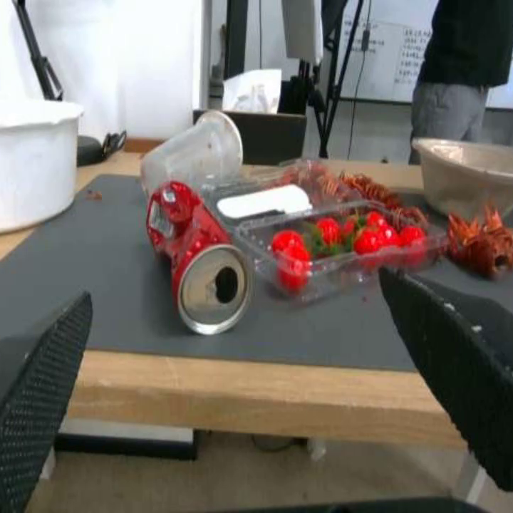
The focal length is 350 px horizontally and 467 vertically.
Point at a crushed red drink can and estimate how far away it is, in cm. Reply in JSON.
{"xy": [210, 271], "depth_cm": 23.5}
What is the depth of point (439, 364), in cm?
9.0
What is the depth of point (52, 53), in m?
0.779
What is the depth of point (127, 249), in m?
0.361
